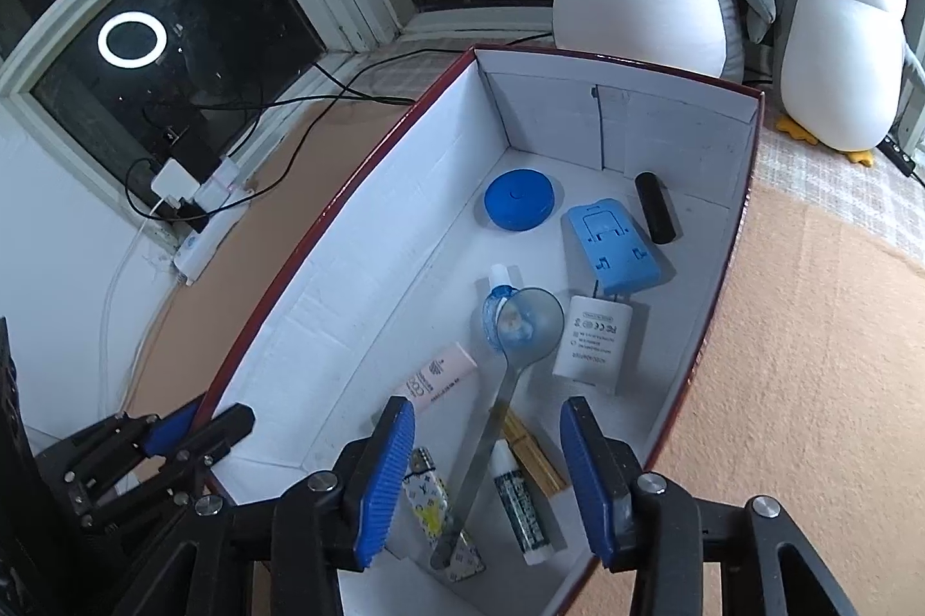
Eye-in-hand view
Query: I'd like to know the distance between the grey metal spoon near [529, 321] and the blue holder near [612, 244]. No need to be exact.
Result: About 3 in.
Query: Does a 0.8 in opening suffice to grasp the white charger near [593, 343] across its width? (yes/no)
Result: No.
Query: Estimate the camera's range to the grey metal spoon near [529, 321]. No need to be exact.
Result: About 8 in.
